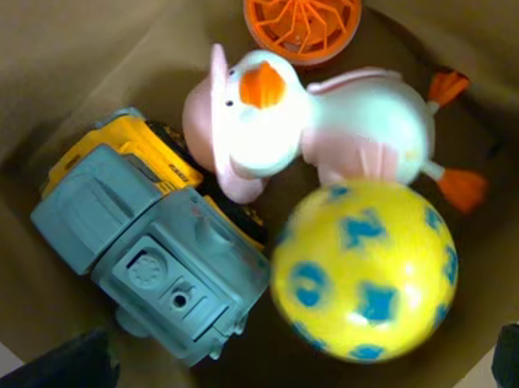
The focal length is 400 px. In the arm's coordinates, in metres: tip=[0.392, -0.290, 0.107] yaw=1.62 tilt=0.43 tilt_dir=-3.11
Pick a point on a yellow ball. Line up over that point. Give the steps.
Yellow ball: pixel (365, 257)
Spot straight below the gripper: (306, 309)
Gap right in the image ≈ 0.018 m
Gap up in the image ≈ 0.018 m
Image right, in the arm's axes = (cos(yaw), sin(yaw)) = (cos(1.62), sin(1.62)) = (-0.049, 0.999)
Image up, in the arm's axes = (-sin(yaw), cos(yaw)) = (-0.999, -0.049)
Move = gap right × image right + gap up × image up = 0.018 × (-0.049, 0.999) + 0.018 × (-0.999, -0.049) = (-0.019, 0.017) m
New position = tip + move = (0.392, -0.290) + (-0.019, 0.017) = (0.373, -0.273) m
Distance to move = √((-0.019)² + 0.017²) = 0.025 m
Lined up to begin with (within 0.02 m)? 0.025 ≥ 0.02, so no
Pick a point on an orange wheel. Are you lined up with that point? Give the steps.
Orange wheel: pixel (300, 16)
Spot straight below the gripper: (306, 309)
Gap right in the image ≈ -0.002 m
Gap up in the image ≈ 0.113 m
Image right, in the arm's axes = (cos(yaw), sin(yaw)) = (cos(1.62), sin(1.62)) = (-0.049, 0.999)
Image up, in the arm's axes = (-sin(yaw), cos(yaw)) = (-0.999, -0.049)
Move = gap right × image right + gap up × image up = -0.002 × (-0.049, 0.999) + 0.113 × (-0.999, -0.049) = (-0.113, -0.008) m
New position = tip + move = (0.392, -0.290) + (-0.113, -0.008) = (0.279, -0.298) m
Distance to move = √((-0.113)² + (-0.008)²) = 0.113 m
Lined up (within 0.02 m)? 0.113 ≥ 0.02, so no
